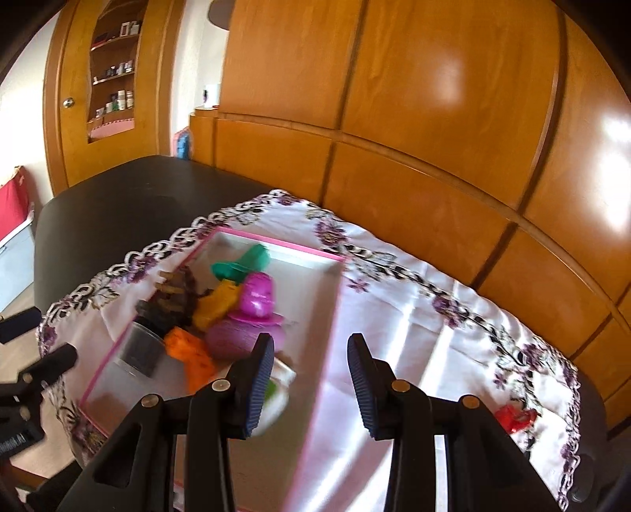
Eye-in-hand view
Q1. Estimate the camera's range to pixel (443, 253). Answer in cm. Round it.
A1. approx. 43 cm

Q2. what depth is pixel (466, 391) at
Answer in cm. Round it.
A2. approx. 23 cm

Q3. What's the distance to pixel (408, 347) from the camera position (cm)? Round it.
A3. approx. 27 cm

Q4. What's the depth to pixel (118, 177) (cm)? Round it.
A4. approx. 54 cm

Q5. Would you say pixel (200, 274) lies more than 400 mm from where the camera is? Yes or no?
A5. no

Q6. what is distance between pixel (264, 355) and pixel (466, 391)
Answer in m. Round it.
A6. approx. 0.27 m

